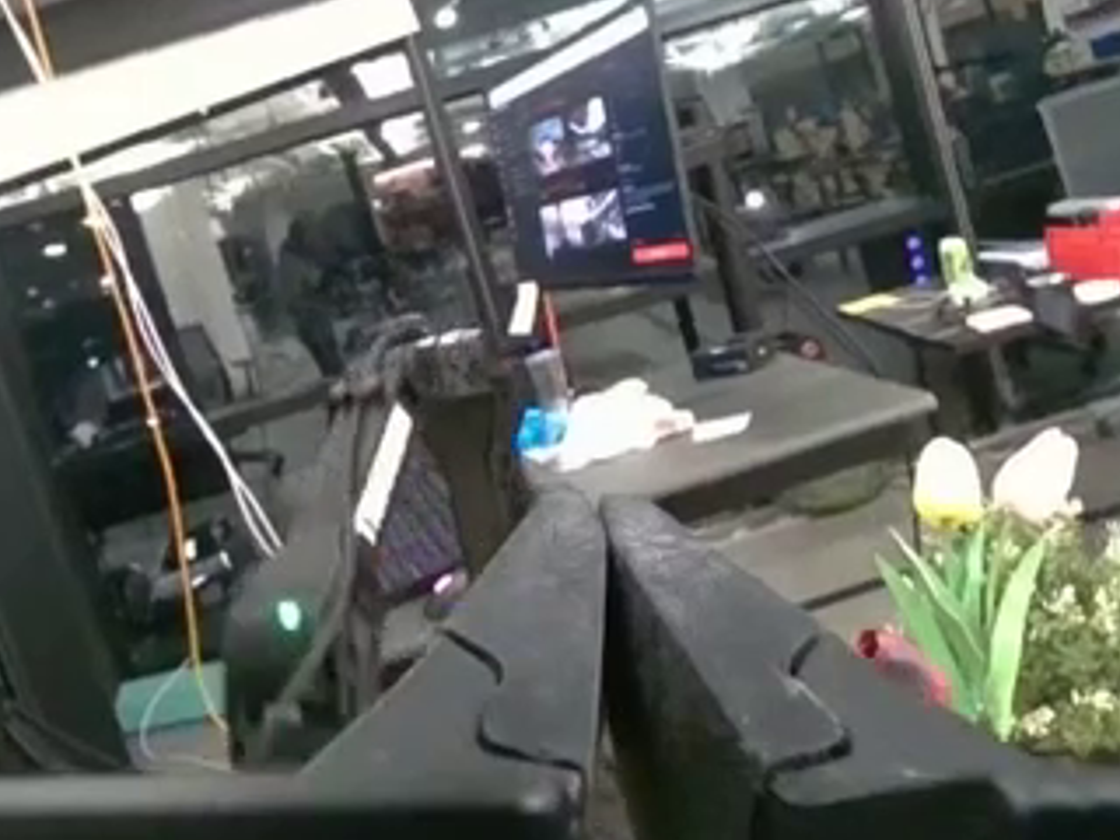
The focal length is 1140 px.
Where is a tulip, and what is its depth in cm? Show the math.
Pixel: (946, 481)
Edge pixels: (950, 439), (950, 526)
Size in pixels = 526 - 439 = 87 px
Real size ≈ 4.7 cm
Depth = focal length × real size / size in pixels = 1140 × 4.7 / 87 = 61.6 cm
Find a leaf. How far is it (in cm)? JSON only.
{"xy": [1009, 635], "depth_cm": 60.3}
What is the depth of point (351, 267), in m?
3.657
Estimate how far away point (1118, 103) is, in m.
3.444
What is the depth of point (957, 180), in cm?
360.8
